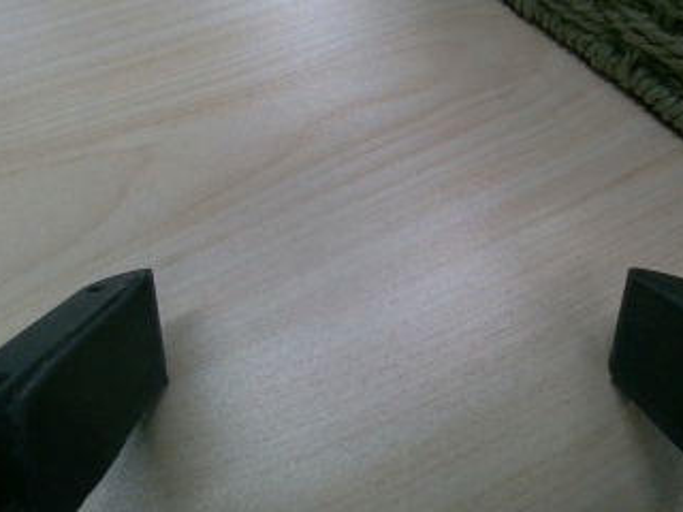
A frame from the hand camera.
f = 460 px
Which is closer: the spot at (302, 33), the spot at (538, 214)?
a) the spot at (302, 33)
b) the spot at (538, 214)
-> b
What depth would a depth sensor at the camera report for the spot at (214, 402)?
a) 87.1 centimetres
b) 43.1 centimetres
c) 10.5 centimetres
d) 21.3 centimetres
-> c
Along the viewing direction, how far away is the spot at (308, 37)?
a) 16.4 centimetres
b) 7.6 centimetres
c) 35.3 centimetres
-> a
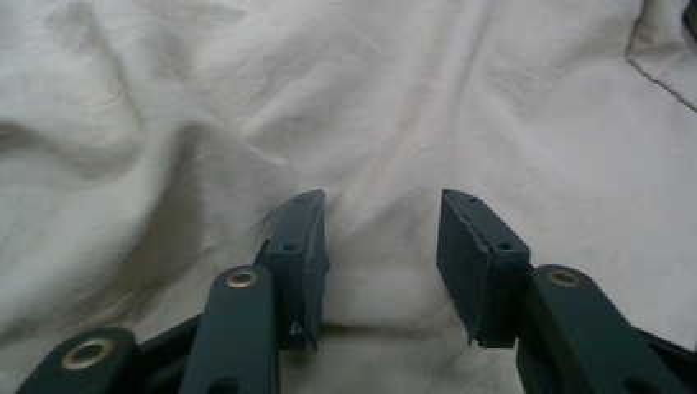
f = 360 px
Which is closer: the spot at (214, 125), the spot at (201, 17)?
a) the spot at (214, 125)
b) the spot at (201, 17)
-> a
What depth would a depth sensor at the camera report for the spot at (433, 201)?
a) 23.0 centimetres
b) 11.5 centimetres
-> b
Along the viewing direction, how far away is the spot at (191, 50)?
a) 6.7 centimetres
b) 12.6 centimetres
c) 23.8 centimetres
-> b
